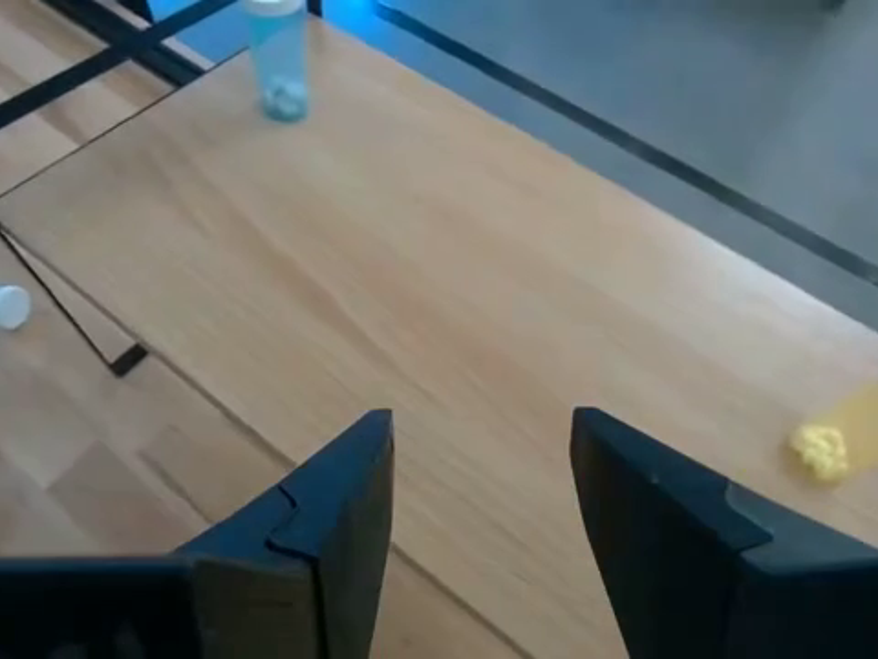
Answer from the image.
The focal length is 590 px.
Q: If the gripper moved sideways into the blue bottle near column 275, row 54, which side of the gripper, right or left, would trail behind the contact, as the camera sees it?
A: right
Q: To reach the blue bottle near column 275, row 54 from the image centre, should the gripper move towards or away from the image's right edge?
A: away from
